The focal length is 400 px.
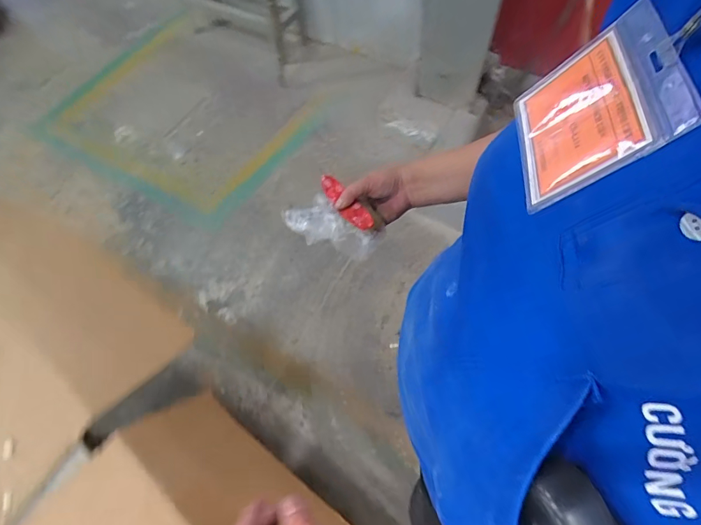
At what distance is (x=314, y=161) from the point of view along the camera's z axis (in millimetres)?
1689

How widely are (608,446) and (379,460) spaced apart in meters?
1.18

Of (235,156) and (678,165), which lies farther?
(235,156)

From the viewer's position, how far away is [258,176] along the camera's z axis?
159.5cm

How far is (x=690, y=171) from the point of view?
0.16 meters

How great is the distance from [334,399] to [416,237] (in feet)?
2.05

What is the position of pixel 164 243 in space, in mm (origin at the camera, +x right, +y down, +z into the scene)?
(-748, -78, 1620)

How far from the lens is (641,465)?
0.14m

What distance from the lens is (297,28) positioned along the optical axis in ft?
6.47

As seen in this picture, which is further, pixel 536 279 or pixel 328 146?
pixel 328 146

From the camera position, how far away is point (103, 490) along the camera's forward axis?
59.0cm

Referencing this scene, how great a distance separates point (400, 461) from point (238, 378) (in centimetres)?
56.7

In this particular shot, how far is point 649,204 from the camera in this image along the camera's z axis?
0.556 ft

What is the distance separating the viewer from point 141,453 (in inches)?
24.57

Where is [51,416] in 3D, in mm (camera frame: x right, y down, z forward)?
(-524, 270, 707)

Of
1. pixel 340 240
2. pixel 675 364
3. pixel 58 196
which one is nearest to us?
pixel 675 364

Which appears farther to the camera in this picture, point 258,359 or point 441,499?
point 258,359

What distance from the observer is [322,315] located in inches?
56.37

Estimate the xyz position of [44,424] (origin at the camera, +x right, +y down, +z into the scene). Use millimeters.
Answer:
(-528, 279, 697)

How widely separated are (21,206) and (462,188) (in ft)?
6.88

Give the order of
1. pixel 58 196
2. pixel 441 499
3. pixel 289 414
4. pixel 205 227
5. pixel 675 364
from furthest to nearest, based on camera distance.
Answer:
1. pixel 58 196
2. pixel 205 227
3. pixel 289 414
4. pixel 441 499
5. pixel 675 364

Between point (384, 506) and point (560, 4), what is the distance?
170.2cm

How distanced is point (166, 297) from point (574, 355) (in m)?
1.42
